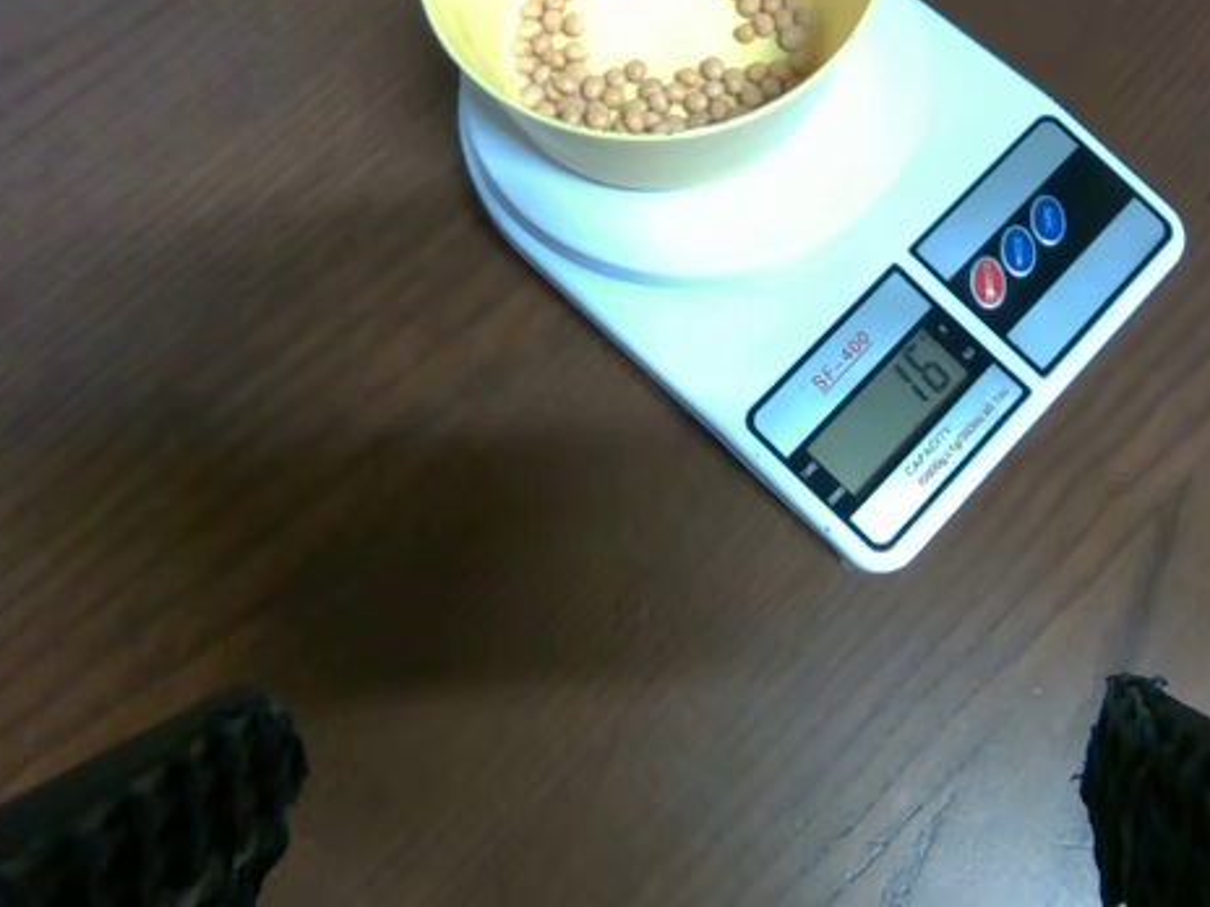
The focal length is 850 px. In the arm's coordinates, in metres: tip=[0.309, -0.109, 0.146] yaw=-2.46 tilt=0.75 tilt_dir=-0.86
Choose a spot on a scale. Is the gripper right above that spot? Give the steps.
Scale: at (867, 295)
Where the gripper would land: (705, 713)
Gap right in the picture ~ 0.047 m
Gap up in the picture ~ 0.118 m
Picture right, in the arm's axes = (cos(yaw), sin(yaw)) = (cos(-2.46), sin(-2.46)) = (-0.777, -0.630)
Picture up, in the arm's axes = (-sin(yaw), cos(yaw)) = (0.630, -0.777)
Move = gap right * picture right + gap up * picture up = 0.047 * (-0.777, -0.630) + 0.118 * (0.630, -0.777) = (0.038, -0.121) m
New position = tip + move = (0.309, -0.109) + (0.038, -0.121) = (0.347, -0.230) m
Length of the move = sqrt(0.038**2 + (-0.121)**2) = 0.127 m
Lined up (within 0.02 m)? 0.127 >= 0.02, so no
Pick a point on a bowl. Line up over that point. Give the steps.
Bowl: at (658, 11)
Where the gripper would land: (705, 713)
Gap right in the picture ~ -0.016 m
Gap up in the picture ~ 0.200 m
Picture right, in the arm's axes = (cos(yaw), sin(yaw)) = (cos(-2.46), sin(-2.46)) = (-0.777, -0.630)
Picture up, in the arm's axes = (-sin(yaw), cos(yaw)) = (0.630, -0.777)
Move = gap right * picture right + gap up * picture up = -0.016 * (-0.777, -0.630) + 0.200 * (0.630, -0.777) = (0.138, -0.145) m
New position = tip + move = (0.309, -0.109) + (0.138, -0.145) = (0.447, -0.254) m
Length of the move = sqrt(0.138**2 + (-0.145)**2) = 0.200 m
Lined up already (within 0.02 m)? 0.200 >= 0.02, so no
